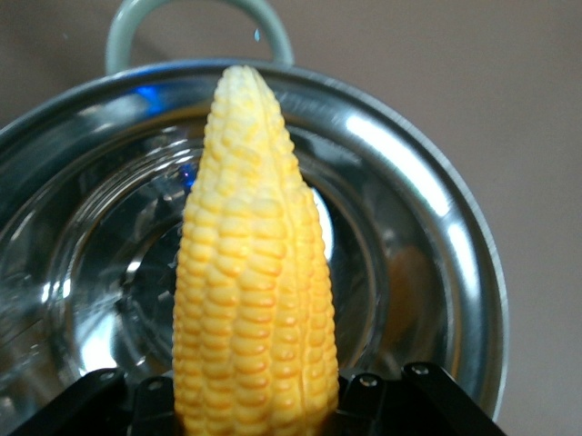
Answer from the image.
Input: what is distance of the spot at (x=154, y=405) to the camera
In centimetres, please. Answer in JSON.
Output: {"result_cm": 10.0}
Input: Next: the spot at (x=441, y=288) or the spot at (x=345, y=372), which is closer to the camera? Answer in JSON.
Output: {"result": "spot at (x=345, y=372)"}
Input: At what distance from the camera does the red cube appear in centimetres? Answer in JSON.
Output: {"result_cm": null}
